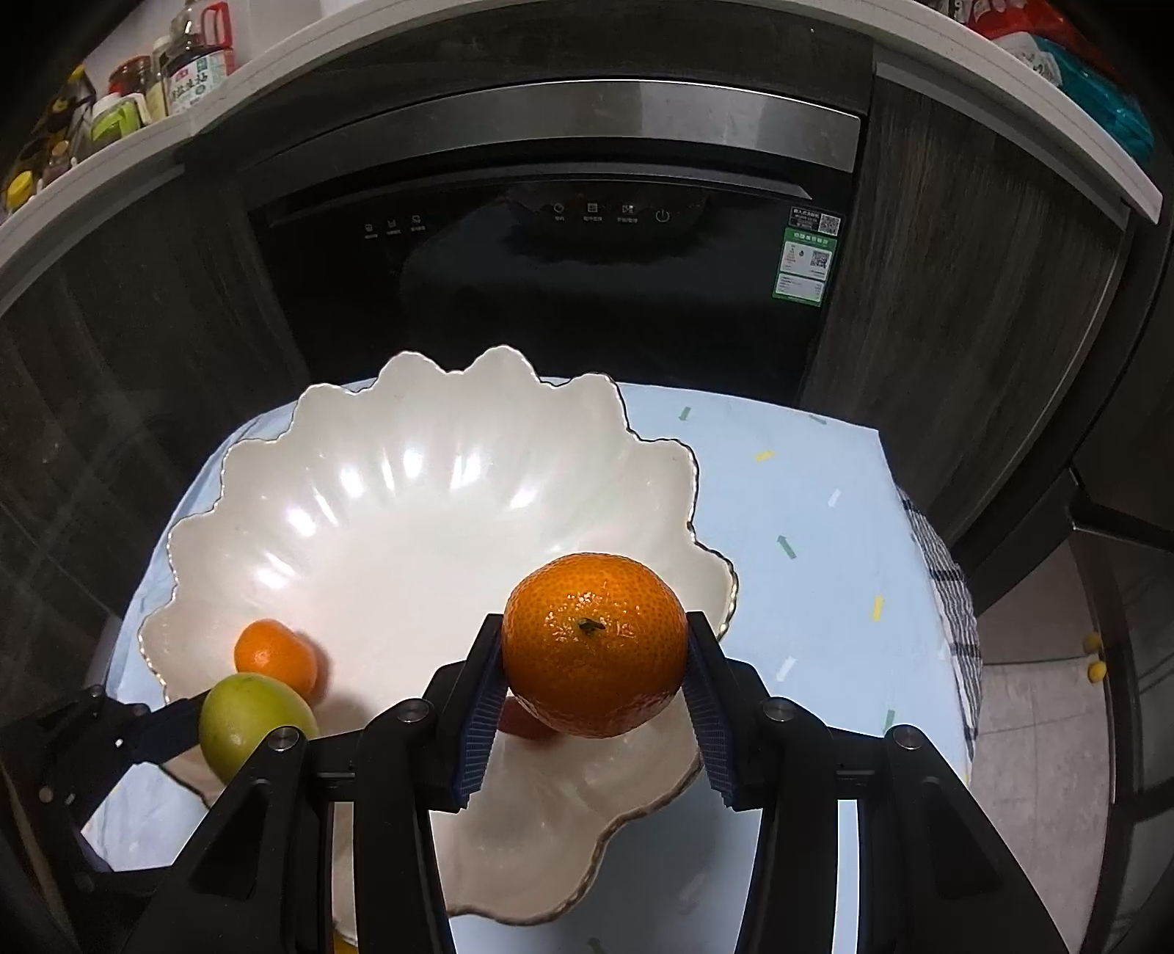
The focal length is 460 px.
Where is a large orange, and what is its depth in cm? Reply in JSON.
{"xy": [593, 630], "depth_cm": 9.2}
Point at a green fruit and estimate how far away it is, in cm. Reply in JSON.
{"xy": [246, 707], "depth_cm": 10.5}
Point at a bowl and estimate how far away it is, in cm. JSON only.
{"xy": [393, 518], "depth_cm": 24.8}
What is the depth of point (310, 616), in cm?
21.2
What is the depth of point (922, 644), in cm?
18.7
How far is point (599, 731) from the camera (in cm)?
9.5
